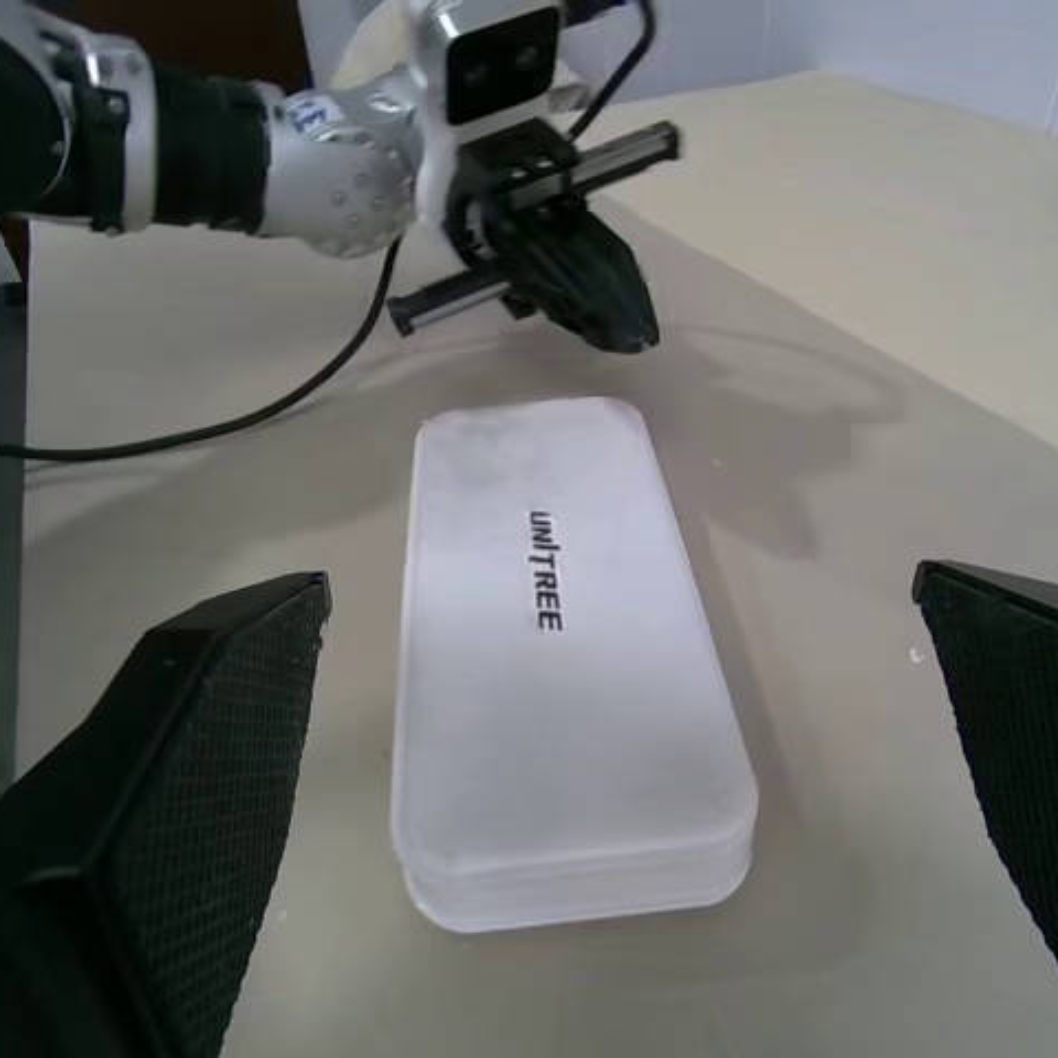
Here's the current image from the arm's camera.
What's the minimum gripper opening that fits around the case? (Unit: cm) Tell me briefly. The breadth of the case is about 8.3 centimetres.
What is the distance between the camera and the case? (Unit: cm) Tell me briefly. The distance between the lens and the case is 23.0 centimetres.
